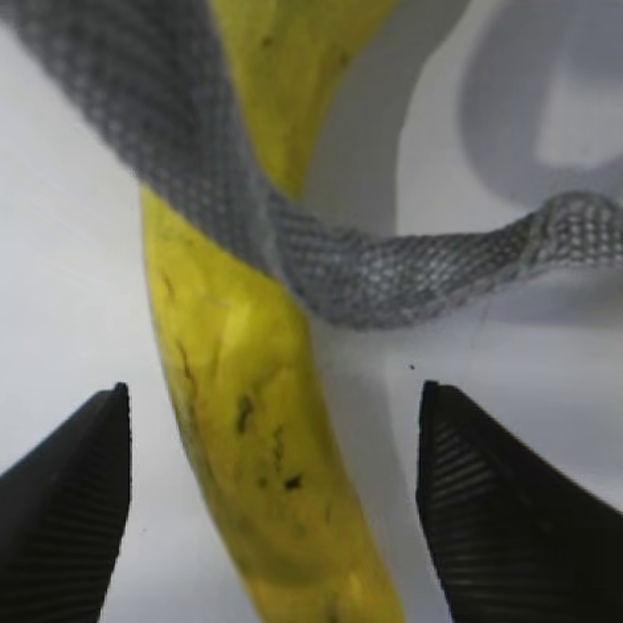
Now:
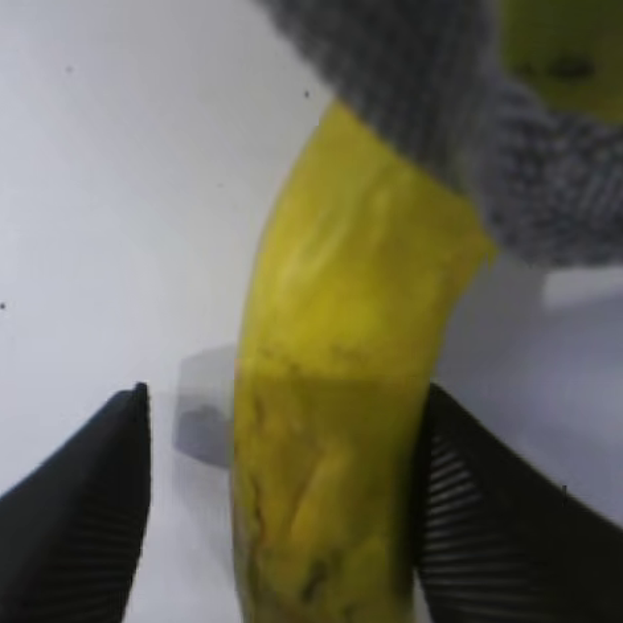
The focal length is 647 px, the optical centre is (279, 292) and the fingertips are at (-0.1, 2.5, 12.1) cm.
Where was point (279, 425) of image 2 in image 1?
[187, 292]
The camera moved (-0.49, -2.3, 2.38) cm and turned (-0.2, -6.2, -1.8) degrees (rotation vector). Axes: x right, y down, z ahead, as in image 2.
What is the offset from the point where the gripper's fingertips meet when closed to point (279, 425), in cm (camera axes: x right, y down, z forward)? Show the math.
Same point in image 1: (187, 292)
Lens distortion: small
Corrected for the turn = (187, 292) rotated by (0.2, 6.2, 1.8) degrees = (258, 288)
Disparity in y = 288 - 425 = -137 px
Pixels from centre = 288 - 292 = -4 px
Depth = (focal length * move down - pixels from centre * move ahead) / disparity = (647 * (-2.3) - (-4) * 2.38) / (-137) = (-1488.1 - (-9.52)) / (-137) = -1478.58 / (-137) = 10.8 cm
Right of the camera = (x - centre x) * depth / focal length = (279 - 279) * 10.8 / 647 = 0.0 cm
Down from the camera = (y - centre y) * depth / focal length = (425 - 292) * 10.8 / 647 = 2.2 cm
From the fingertips = (right, down, depth) - fingertips = (0.0, 2.2, 10.8) - (-0.1, 2.5, 12.1) = (0.1, -0.3, -1.3) cm
Between the fingers? yes
